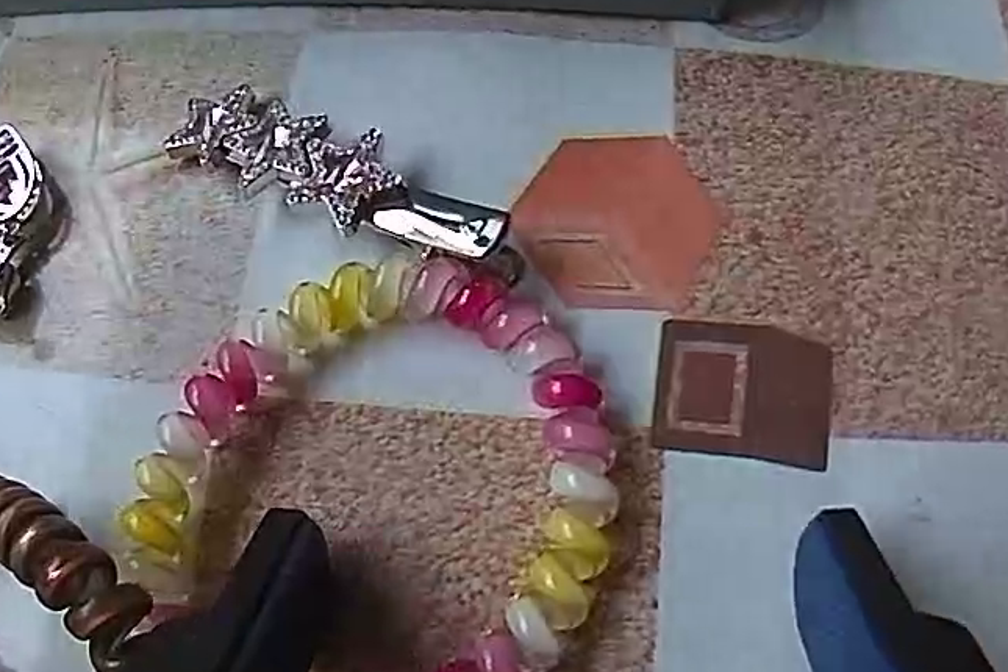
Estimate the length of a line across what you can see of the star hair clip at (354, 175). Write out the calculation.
True size ≈ 1.6 cm
Opposite edges: (334, 226), (373, 129)
Size in pixels = √((373 - 334)² + (226 - 129)²) = 105 px
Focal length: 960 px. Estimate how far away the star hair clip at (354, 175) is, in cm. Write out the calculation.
Distance from the camera = focal length · true size / size in pixels = 960 · 1.6 / 105 = 14.6 cm
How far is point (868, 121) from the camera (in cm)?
15.5
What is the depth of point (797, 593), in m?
0.116
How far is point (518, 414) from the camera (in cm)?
13.4
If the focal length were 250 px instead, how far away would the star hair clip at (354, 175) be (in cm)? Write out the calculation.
Distance from the camera = focal length · true size / size in pixels = 250 · 1.6 / 105 = 3.8 cm
